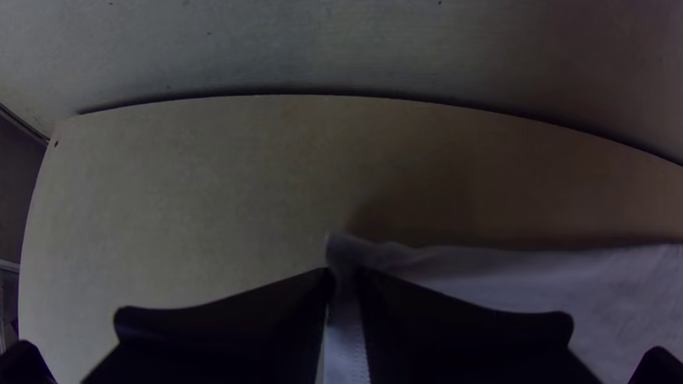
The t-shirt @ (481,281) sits twelve centimetres from the camera.
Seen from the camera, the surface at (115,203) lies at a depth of fourteen centimetres.
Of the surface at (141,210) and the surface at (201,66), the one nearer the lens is the surface at (141,210).
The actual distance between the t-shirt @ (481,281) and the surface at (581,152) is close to eleven centimetres.
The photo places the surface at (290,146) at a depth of fifteen centimetres.
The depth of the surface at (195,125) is sixteen centimetres.
